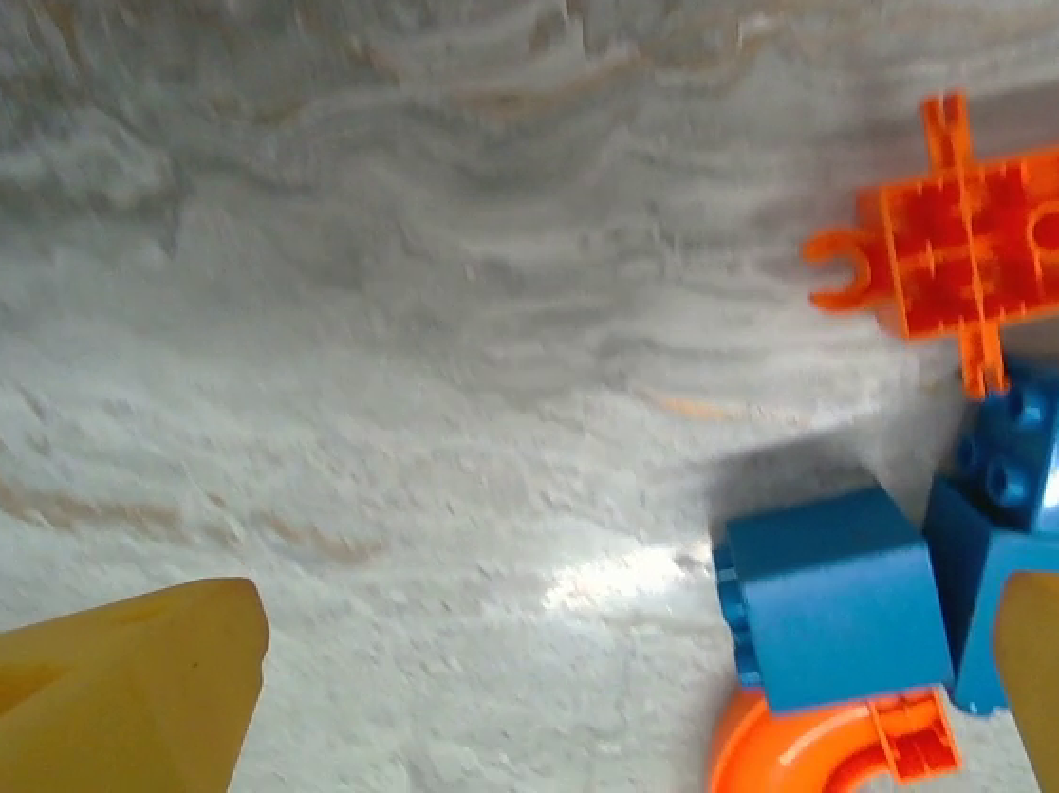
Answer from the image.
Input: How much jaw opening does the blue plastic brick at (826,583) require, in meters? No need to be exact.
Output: 0.04 meters
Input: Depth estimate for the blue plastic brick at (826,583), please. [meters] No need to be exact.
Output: 0.15 meters
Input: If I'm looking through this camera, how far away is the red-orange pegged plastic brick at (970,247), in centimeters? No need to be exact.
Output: 14 centimeters
